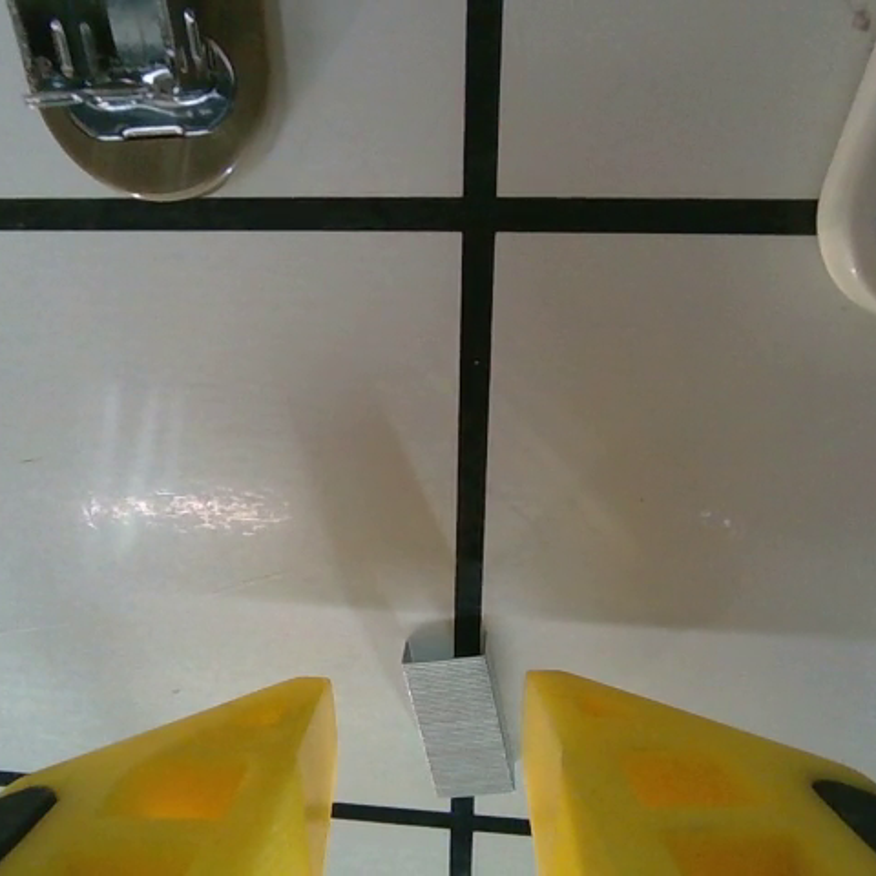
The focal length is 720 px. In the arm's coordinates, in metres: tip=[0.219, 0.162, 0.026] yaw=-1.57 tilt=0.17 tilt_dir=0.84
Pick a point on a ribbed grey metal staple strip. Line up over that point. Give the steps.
Ribbed grey metal staple strip: pixel (457, 727)
Going straight down, the gripper lands at: (439, 632)
Offset right in the image ≈ 0.003 m
Offset up in the image ≈ -0.018 m
Image right, in the arm's axes = (cos(yaw), sin(yaw)) = (cos(-1.57), sin(-1.57)) = (0.001, -1.000)
Image up, in the arm's axes = (-sin(yaw), cos(yaw)) = (1.000, 0.001)
Move = offset right * image right + offset up * image up = 0.003 * (0.001, -1.000) + (-0.018) * (1.000, 0.001) = (-0.018, -0.003) m
Target = tip + move = (0.219, 0.162) + (-0.018, -0.003) = (0.201, 0.159) m
Distance to move = sqrt((-0.018)^2 + (-0.003)^2) = 0.018 m
Lined up to begin with (within 0.02 m)? 0.018 < 0.02, so yes
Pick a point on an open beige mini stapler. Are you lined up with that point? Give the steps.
Open beige mini stapler: pixel (146, 83)
Going straight down, the gripper lands at: (439, 632)
Offset right in the image ≈ -0.028 m
Offset up in the image ≈ 0.075 m
Image right, in the arm's axes = (cos(yaw), sin(yaw)) = (cos(-1.57), sin(-1.57)) = (0.001, -1.000)
Image up, in the arm's axes = (-sin(yaw), cos(yaw)) = (1.000, 0.001)
Move = offset right * image right + offset up * image up = -0.028 * (0.001, -1.000) + 0.075 * (1.000, 0.001) = (0.075, 0.028) m
Target = tip + move = (0.219, 0.162) + (0.075, 0.028) = (0.294, 0.190) m
Distance to move = sqrt(0.075^2 + 0.028^2) = 0.080 m
Lined up (within 0.02 m)? 0.080 >= 0.02, so no
